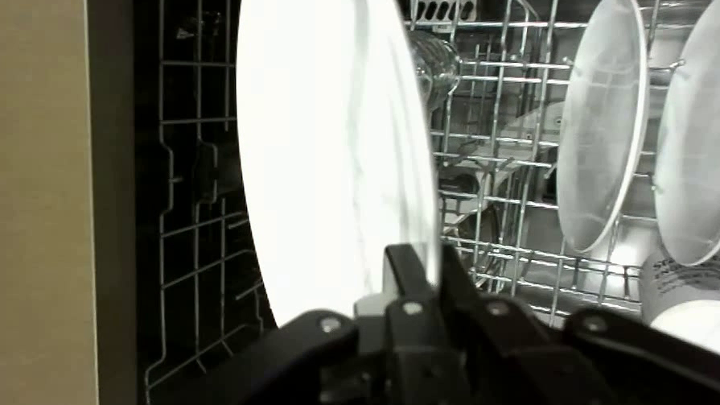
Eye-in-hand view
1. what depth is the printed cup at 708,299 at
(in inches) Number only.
18
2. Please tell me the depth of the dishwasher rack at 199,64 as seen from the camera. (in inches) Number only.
24
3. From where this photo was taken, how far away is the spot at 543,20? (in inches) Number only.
23
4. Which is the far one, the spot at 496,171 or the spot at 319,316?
spot at 496,171
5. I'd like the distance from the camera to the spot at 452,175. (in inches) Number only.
25
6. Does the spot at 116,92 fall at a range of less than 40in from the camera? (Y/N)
Y
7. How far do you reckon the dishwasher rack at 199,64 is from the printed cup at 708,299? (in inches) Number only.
20
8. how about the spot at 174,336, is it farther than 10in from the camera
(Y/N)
Y
